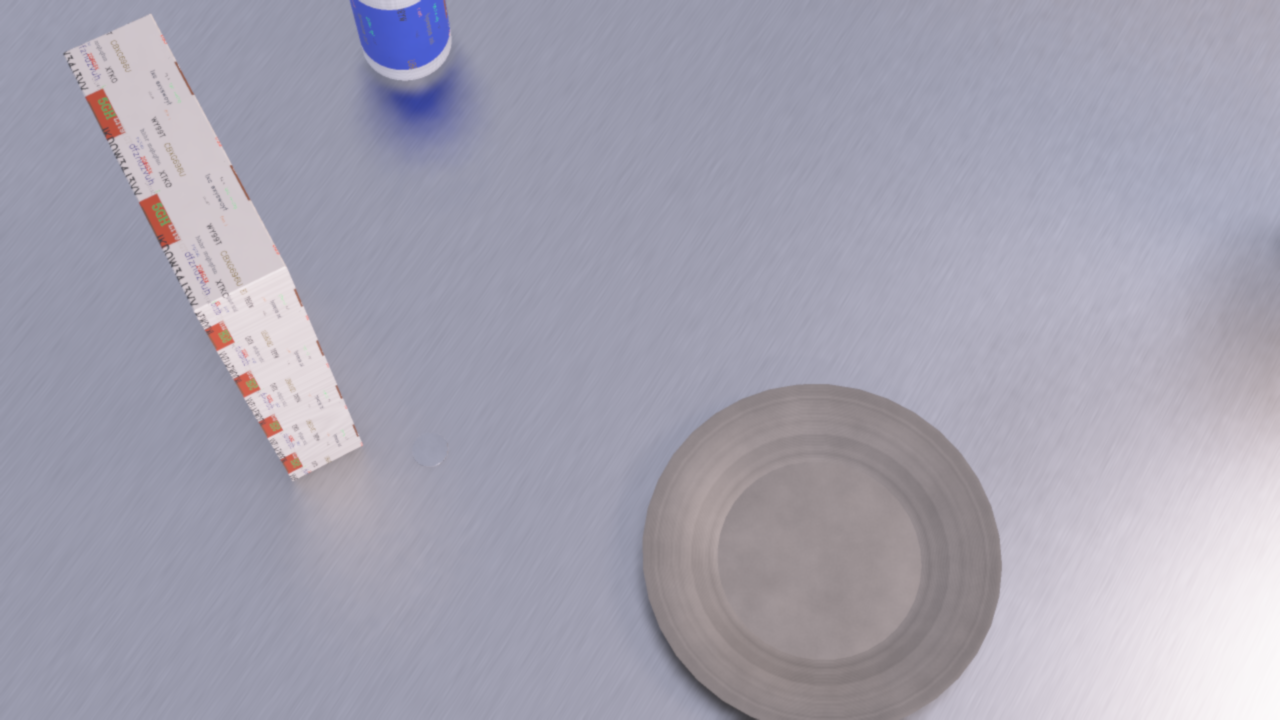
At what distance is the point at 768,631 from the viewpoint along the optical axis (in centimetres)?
114.9

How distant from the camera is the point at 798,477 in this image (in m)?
1.189

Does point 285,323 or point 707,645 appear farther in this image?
point 707,645

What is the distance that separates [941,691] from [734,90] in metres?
0.478

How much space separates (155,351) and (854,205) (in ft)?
1.702

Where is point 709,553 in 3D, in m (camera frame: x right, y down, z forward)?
(0.047, 0.132, 1.166)

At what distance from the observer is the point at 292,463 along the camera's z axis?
1.159 m

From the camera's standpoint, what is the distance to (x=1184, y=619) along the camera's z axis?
1.159 meters

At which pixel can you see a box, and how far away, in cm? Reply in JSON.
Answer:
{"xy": [215, 242], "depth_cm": 92.4}

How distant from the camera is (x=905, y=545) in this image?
3.844ft

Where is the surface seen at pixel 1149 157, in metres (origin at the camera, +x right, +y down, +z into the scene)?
(0.384, -0.152, 1.289)

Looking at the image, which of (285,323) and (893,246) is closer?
(285,323)

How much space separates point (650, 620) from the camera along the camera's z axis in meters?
1.154

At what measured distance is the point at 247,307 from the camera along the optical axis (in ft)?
3.071

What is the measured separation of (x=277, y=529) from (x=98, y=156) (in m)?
0.327

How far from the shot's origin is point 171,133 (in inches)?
37.34

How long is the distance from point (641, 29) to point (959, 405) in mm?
382
